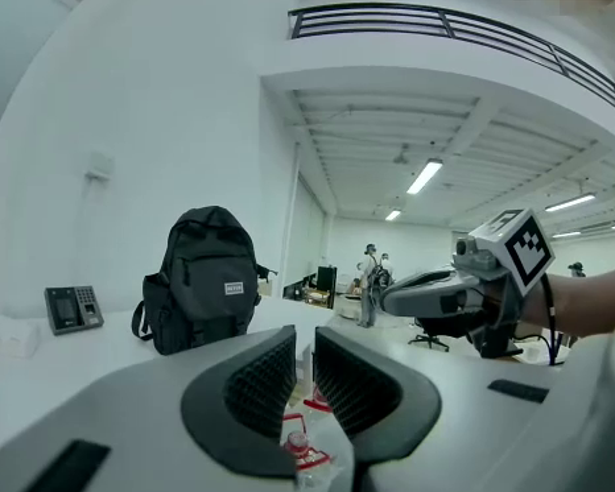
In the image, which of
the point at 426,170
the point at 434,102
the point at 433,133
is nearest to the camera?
the point at 434,102

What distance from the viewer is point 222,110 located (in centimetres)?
100.2

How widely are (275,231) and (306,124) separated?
127.1cm

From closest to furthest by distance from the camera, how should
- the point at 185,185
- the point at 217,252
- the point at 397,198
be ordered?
the point at 217,252 < the point at 185,185 < the point at 397,198

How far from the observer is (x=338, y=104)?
1.88 m

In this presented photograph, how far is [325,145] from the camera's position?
2.83m

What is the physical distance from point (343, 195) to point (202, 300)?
441.0 cm

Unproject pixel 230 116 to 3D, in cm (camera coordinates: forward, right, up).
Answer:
(108.8, -49.8, 83.4)

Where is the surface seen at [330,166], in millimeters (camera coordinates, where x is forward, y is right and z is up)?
(3559, 439, 1488)

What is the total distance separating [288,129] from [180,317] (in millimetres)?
2294

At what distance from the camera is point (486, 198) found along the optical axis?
355.9 cm

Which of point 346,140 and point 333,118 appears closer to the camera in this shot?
point 333,118

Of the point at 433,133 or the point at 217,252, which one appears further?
the point at 433,133

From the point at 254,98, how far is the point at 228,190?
80.2cm

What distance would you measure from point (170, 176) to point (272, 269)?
152.0 cm

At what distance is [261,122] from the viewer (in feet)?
4.88

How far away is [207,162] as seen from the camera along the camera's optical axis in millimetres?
986

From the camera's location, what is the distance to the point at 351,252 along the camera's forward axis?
15.788ft

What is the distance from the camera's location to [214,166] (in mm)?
1046

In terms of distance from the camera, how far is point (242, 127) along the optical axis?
4.058 ft

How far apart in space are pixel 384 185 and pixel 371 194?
425mm

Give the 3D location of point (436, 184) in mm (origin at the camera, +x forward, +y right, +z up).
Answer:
(3472, 2568, 1211)

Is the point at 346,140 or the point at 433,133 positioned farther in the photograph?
the point at 346,140
